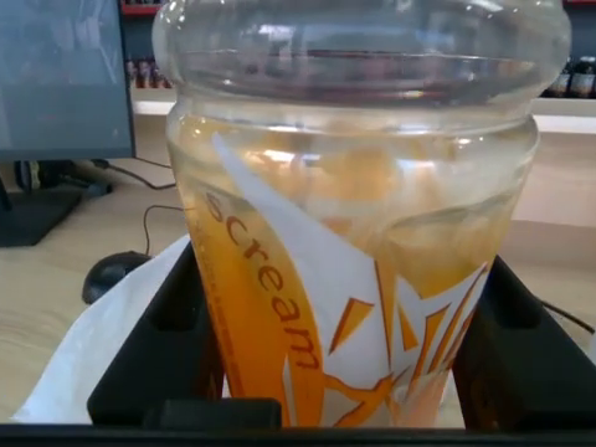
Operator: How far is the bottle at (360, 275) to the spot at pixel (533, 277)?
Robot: 493 mm
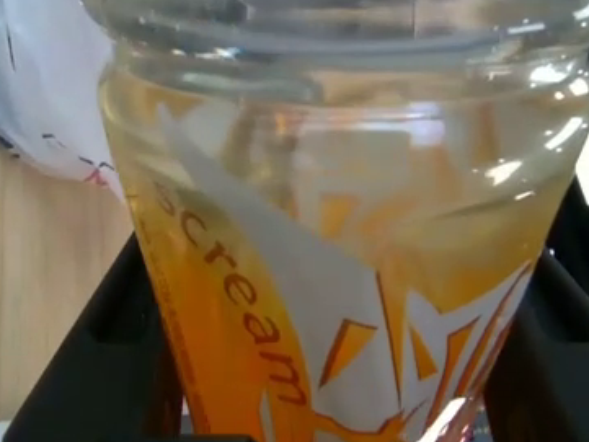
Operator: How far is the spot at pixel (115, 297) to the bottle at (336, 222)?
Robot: 44 mm
